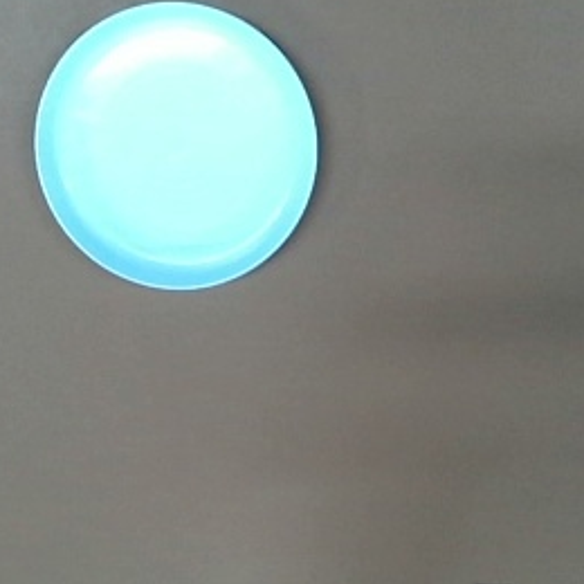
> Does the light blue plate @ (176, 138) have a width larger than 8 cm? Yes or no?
yes
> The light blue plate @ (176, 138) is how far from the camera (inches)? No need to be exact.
Roughly 23 in.
